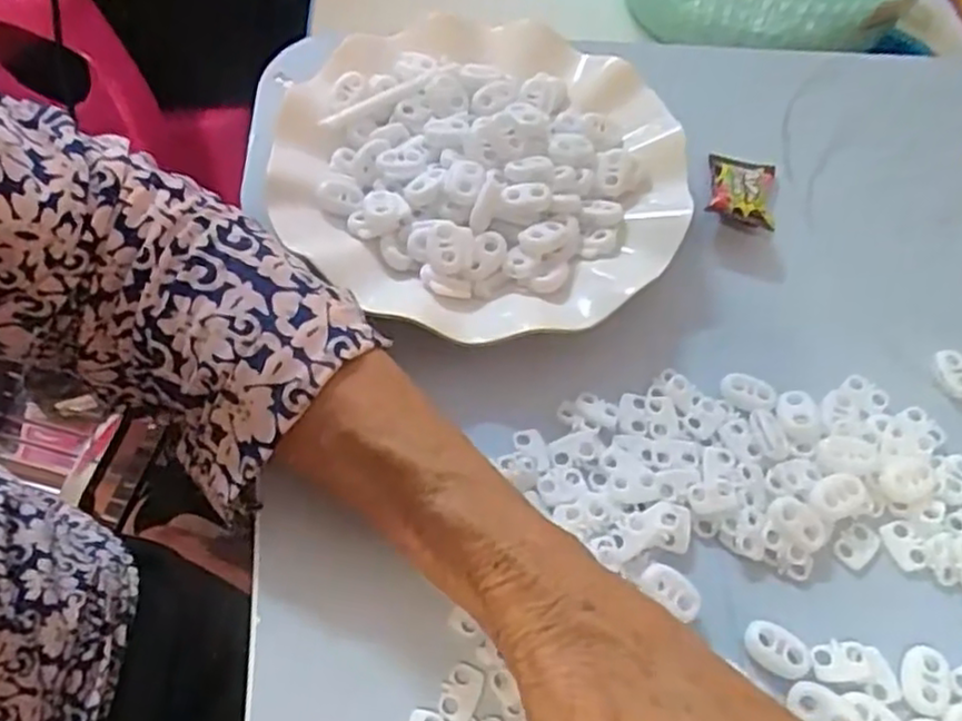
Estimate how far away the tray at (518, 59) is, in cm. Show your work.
Endpoints: (262, 188), (690, 188)
True span ≈ 19.9 cm
Apparent span = 690 - 262 = 428 px
Focal length ≈ 750 px
Distance from the camera = focal length · true span / apparent span = 750 · 19.9 / 428 = 34.9 cm
